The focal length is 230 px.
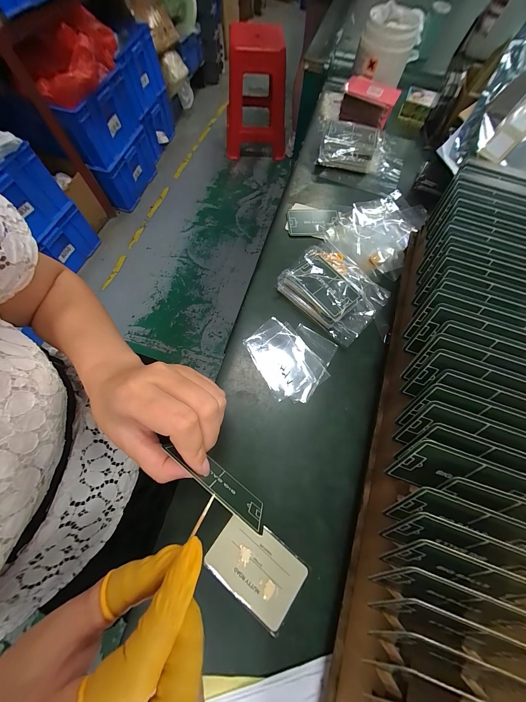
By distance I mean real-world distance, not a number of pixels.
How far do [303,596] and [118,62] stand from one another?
72.89 inches

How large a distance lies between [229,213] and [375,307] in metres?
1.391

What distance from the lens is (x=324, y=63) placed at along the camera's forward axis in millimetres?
515

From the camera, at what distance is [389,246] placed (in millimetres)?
342

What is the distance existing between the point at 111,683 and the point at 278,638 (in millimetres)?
174

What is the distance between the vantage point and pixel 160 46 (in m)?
1.423

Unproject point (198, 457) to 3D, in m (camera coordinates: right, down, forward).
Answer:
(-0.042, 0.069, 0.149)

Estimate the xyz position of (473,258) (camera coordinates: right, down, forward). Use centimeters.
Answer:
(19.4, -8.6, 21.1)

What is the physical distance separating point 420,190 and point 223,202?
1313 millimetres

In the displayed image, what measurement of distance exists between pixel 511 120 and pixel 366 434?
1.644 feet

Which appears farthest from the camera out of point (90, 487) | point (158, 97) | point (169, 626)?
point (158, 97)

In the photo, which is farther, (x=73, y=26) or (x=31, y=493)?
(x=73, y=26)

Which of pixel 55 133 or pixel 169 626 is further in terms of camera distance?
pixel 55 133

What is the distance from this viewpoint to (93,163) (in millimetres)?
1112

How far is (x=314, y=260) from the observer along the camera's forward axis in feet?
1.006

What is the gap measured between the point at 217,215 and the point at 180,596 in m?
1.598

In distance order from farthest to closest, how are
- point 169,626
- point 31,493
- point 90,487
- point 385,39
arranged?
point 385,39, point 90,487, point 31,493, point 169,626

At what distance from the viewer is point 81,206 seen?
49.11 inches

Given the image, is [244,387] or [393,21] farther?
[393,21]

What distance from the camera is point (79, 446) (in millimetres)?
280

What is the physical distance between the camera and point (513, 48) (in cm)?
34.0

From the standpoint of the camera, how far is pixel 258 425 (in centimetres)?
25.8

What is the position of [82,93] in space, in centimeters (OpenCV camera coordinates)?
(-73.9, -105.3, 93.4)
